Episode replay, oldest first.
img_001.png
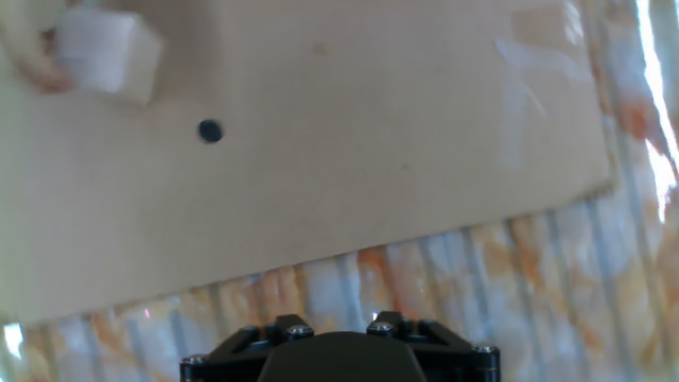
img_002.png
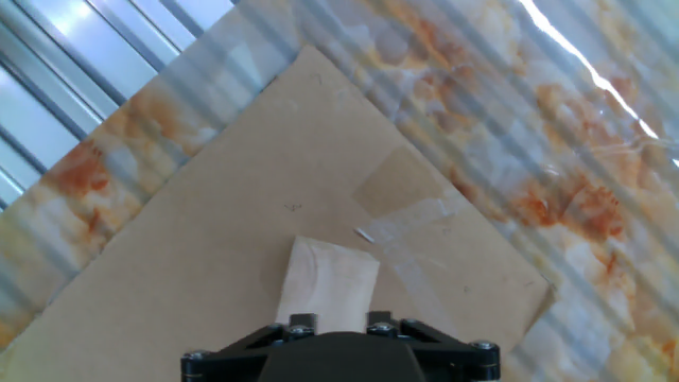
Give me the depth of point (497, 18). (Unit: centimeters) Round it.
40 centimeters
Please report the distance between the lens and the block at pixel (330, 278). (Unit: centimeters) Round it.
32 centimeters
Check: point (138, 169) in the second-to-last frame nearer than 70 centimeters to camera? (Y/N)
Y
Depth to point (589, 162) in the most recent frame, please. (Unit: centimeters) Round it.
41 centimeters
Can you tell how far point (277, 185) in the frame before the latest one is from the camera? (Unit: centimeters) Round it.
44 centimeters
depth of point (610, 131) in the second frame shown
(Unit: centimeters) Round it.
41 centimeters
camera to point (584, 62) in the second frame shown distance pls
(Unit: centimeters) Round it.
41 centimeters
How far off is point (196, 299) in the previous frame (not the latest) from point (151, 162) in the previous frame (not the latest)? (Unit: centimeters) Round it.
13 centimeters
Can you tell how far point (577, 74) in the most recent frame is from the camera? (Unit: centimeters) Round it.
41 centimeters
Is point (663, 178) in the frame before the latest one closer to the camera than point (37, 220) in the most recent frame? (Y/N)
N
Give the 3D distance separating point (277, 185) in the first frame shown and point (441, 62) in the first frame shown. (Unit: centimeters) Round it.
19 centimeters
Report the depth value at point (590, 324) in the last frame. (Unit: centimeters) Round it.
41 centimeters
